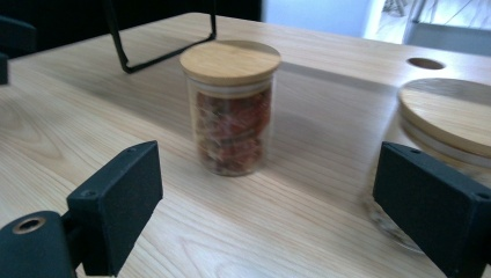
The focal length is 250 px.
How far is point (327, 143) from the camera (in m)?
0.23
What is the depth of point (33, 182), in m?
0.19
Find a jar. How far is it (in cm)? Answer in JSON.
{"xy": [229, 66], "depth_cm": 15.7}
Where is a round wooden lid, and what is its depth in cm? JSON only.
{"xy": [445, 104], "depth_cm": 12.4}
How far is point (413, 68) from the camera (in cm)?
36.8
